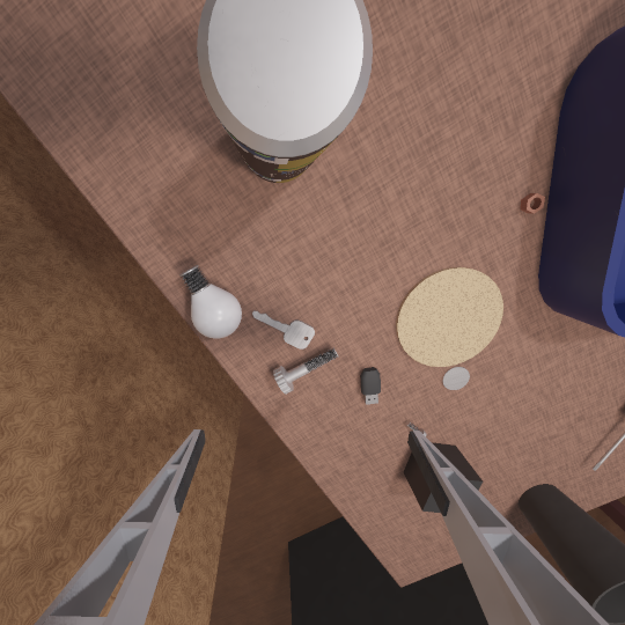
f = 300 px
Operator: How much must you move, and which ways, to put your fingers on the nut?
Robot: 18 cm right, 10 cm up, 13 cm forward
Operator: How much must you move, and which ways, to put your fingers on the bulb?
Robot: 7 cm left, 4 cm up, 9 cm forward
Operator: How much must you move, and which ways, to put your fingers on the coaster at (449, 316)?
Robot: 13 cm right, 1 cm up, 13 cm forward
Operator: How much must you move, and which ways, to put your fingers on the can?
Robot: 1 cm left, 14 cm up, 1 cm back
